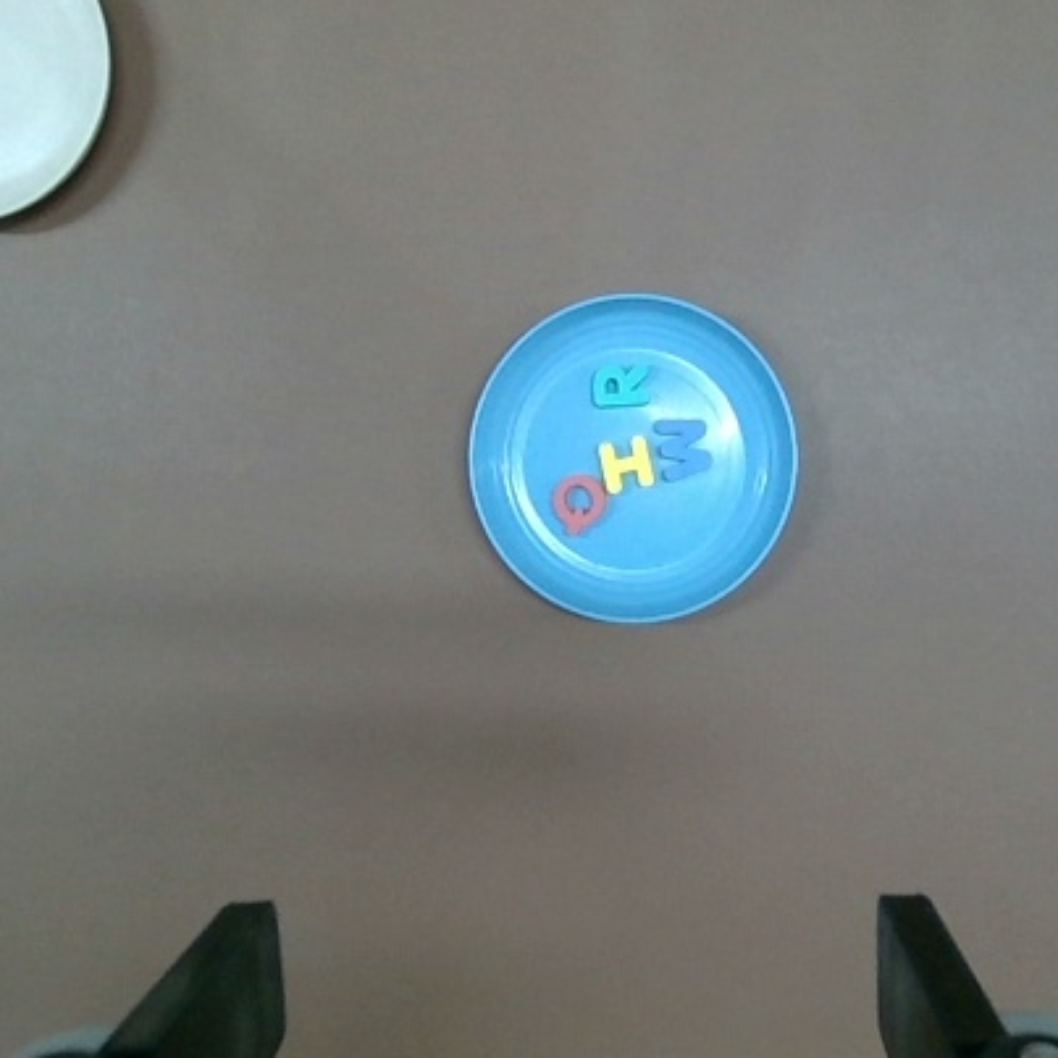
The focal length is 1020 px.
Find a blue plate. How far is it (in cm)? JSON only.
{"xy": [634, 458], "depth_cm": 62.9}
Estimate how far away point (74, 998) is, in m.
0.687
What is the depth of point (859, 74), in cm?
61.3
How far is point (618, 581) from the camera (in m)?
0.633
